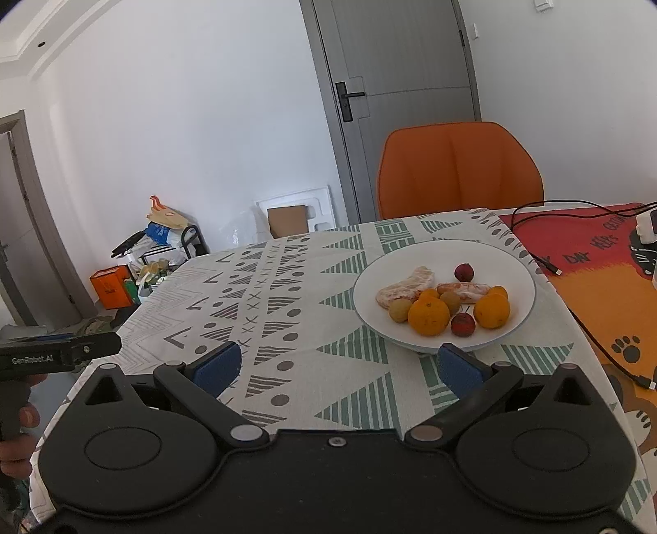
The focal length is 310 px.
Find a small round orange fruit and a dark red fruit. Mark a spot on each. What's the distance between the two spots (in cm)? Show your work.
Small round orange fruit: pixel (430, 316), depth ≈ 28.6 cm
Dark red fruit: pixel (464, 325), depth ≈ 28.0 cm
Difference in the image plane ≈ 3.6 cm
Depth difference = 28.6 - 28.0 = 0.6 cm
Total distance = √(difference in the image plane² + depth difference²) = √(3.6² + 0.6²) = 3.6 cm
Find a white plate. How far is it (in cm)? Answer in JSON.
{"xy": [496, 268], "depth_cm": 33.9}
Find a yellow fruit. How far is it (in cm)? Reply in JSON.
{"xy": [491, 310], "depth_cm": 27.2}
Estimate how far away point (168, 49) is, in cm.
131.1
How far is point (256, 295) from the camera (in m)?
0.43
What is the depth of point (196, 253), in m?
1.86
